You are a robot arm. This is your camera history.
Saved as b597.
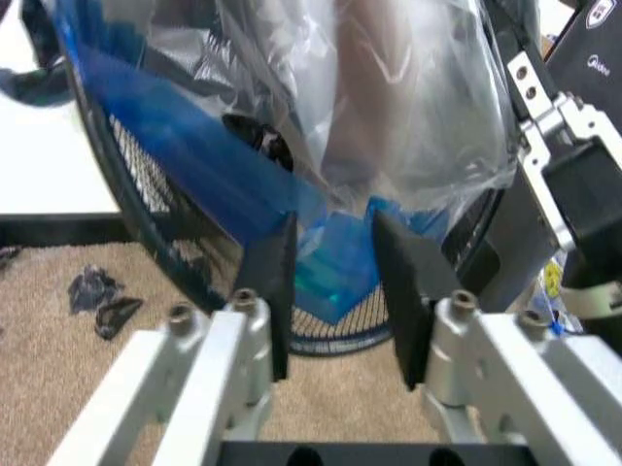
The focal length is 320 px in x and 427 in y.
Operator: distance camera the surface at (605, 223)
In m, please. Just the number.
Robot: 0.148
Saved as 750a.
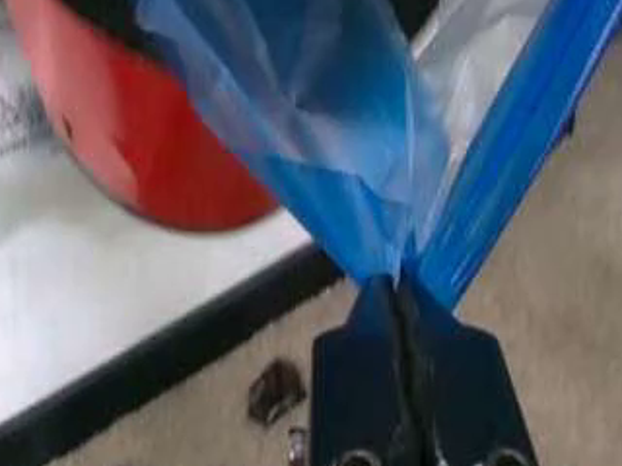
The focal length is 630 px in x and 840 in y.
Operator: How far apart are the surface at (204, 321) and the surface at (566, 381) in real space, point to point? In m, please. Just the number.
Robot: 0.332
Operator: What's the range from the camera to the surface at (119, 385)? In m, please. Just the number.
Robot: 0.565
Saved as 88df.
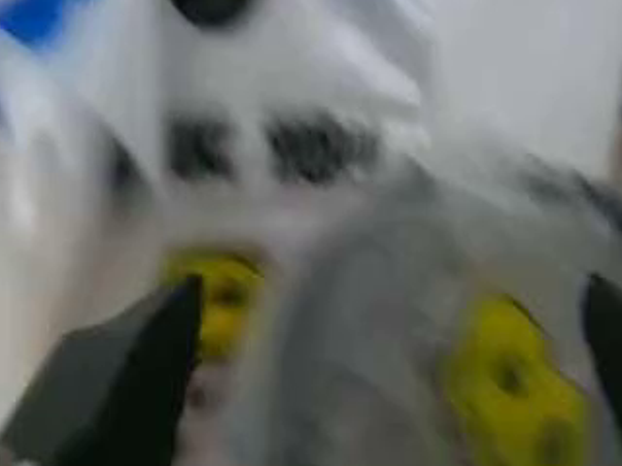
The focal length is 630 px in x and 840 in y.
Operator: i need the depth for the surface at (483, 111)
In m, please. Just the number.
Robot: 0.591
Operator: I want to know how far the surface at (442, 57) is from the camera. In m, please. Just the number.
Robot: 0.550
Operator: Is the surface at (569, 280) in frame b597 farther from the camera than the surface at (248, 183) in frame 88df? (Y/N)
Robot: N.
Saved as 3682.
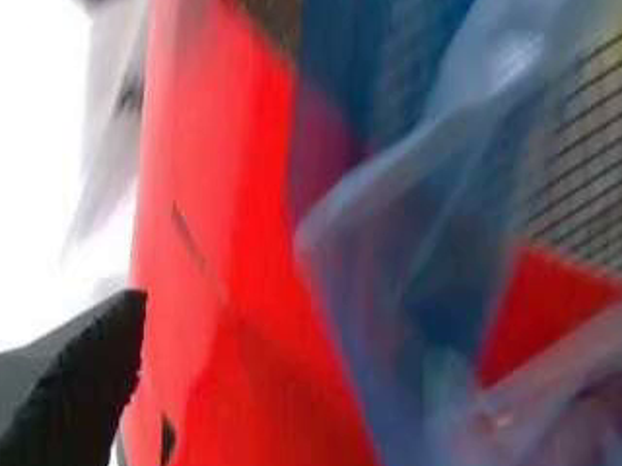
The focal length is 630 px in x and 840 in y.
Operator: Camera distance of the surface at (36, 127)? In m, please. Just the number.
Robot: 0.391
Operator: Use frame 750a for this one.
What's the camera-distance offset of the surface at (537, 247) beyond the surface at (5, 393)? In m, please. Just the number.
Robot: 0.138
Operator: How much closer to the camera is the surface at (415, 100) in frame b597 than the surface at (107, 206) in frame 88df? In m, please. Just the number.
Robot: 0.175
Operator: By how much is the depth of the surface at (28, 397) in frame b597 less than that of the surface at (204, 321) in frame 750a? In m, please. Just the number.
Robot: 0.211
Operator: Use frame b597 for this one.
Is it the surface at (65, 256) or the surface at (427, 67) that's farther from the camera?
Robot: surface at (65, 256)
